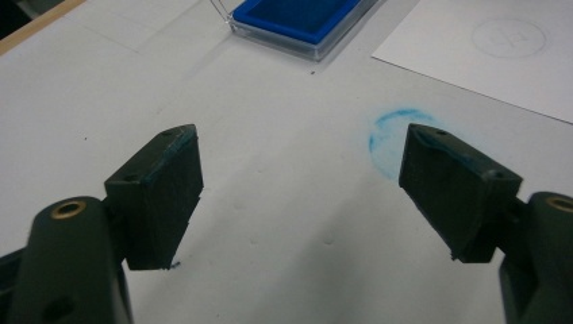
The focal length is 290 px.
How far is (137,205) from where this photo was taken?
0.234 ft

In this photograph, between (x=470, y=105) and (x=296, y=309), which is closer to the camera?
(x=296, y=309)

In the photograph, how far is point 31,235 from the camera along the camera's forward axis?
0.200ft

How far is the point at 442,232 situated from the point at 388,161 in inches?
2.69

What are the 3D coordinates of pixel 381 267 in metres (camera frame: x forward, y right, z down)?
(0.126, 0.042, 0.046)

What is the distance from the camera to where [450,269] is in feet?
0.40

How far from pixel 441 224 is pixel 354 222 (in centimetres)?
5.3

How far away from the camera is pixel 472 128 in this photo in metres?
0.15

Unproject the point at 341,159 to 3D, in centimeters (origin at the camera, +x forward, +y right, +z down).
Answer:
(15.8, 3.0, -0.1)

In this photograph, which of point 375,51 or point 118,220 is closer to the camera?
point 118,220

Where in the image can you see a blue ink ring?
(388,135)

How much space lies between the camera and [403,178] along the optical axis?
107 mm

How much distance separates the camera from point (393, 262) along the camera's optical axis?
0.413ft

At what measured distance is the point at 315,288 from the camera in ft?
0.41

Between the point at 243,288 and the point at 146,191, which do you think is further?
the point at 243,288

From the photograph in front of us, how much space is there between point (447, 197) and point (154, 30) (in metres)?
0.28

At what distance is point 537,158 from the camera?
13.8 centimetres

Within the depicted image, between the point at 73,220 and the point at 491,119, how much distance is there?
7.25 inches
